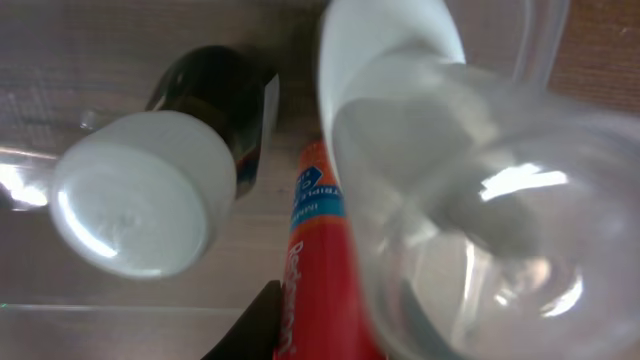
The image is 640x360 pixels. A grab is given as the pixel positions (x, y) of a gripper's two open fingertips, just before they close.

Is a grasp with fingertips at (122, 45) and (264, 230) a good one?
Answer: Yes

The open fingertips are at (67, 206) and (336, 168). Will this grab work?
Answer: Yes

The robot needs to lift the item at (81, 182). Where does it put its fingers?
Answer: [[84, 135], [291, 142]]

